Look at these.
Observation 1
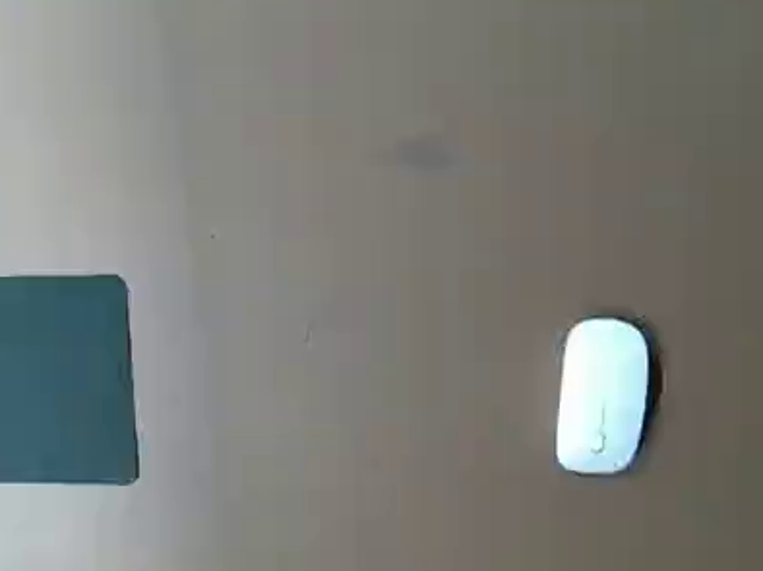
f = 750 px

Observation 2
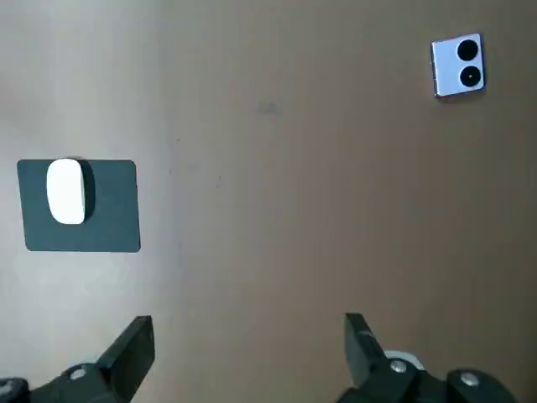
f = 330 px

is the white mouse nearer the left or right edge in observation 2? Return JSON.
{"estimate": "left"}
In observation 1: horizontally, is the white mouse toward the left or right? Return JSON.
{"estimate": "right"}
